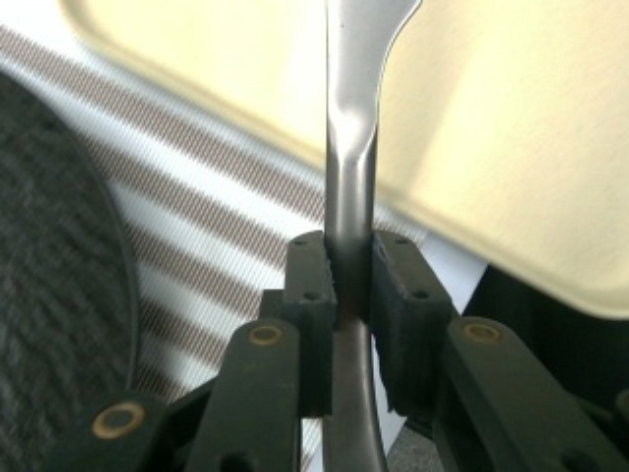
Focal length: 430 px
<question>How far off is the knife at (352, 148) from whoever took this picture? Use centimeters.</question>
<answer>9.2 cm</answer>
<question>Range to the tray at (533, 148)? Use centimeters.</question>
<answer>16.9 cm</answer>
<question>How far away does the surface at (228, 20) sit from the point where this was shot? Use centimeters.</question>
<answer>17.1 cm</answer>
<question>Quick one: depth of the surface at (458, 48)? Use centimeters.</question>
<answer>17.0 cm</answer>
<question>How far is it from the tray at (533, 148) over to the knife at (352, 148)? Use centimeters.</question>
<answer>11.1 cm</answer>
<question>Depth to the surface at (280, 235), please. Use centimeters.</question>
<answer>17.0 cm</answer>
<question>i need the depth for the surface at (439, 185)
Use centimeters.</question>
<answer>16.8 cm</answer>
<question>How far from the surface at (588, 246) is the surface at (280, 235)? Use centimeters.</question>
<answer>12.2 cm</answer>
